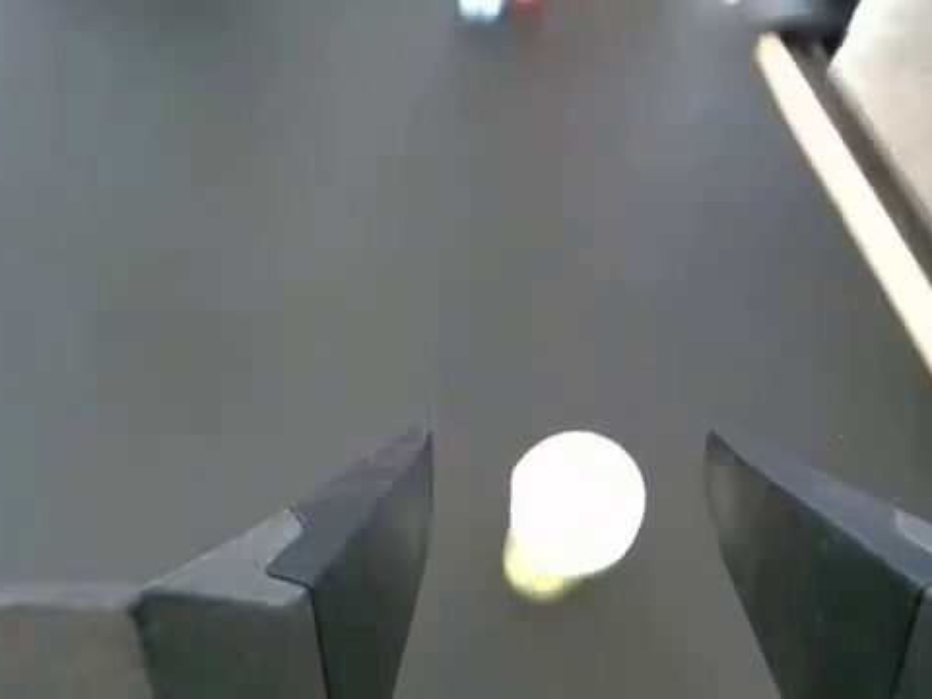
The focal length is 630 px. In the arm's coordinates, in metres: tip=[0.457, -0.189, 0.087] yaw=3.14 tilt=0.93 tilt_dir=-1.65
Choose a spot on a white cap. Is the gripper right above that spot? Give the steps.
White cap: pixel (573, 499)
Going straight down, the gripper lands at: (547, 504)
Gap right in the image ~ 0.006 m
Gap up in the image ~ 0.001 m
Image right, in the arm's axes = (cos(yaw), sin(yaw)) = (cos(3.14), sin(3.14)) = (-1.000, 0.002)
Image up, in the arm's axes = (-sin(yaw), cos(yaw)) = (-0.002, -1.000)
Move = gap right * image right + gap up * image up = 0.006 * (-1.000, 0.002) + 0.001 * (-0.002, -1.000) = (-0.006, -0.001) m
Target = tip + move = (0.457, -0.189) + (-0.006, -0.001) = (0.451, -0.190) m
Distance to move = sqrt((-0.006)**2 + (-0.001)**2) = 0.006 m
Lined up (within 0.02 m)? 0.006 < 0.02, so yes
